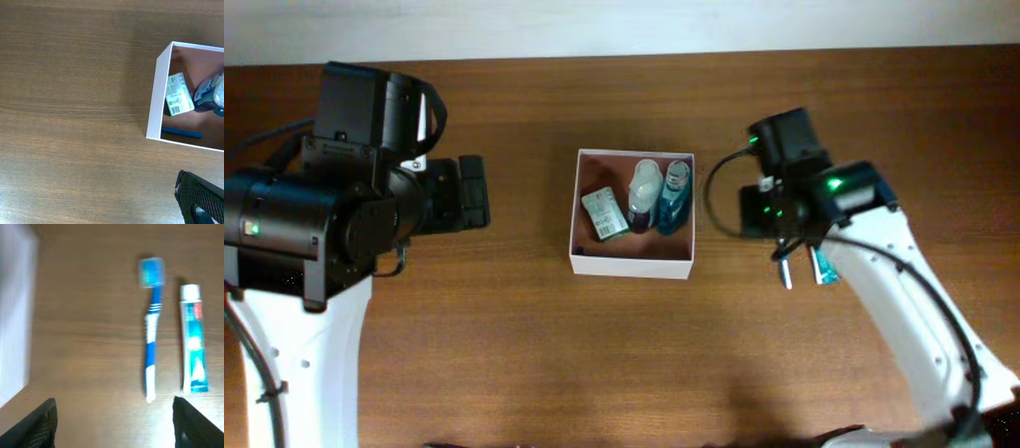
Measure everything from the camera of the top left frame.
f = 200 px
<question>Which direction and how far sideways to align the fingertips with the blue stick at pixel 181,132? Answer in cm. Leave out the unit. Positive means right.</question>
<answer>21.9</answer>
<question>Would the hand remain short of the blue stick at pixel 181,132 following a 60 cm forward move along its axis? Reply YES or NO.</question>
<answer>NO</answer>
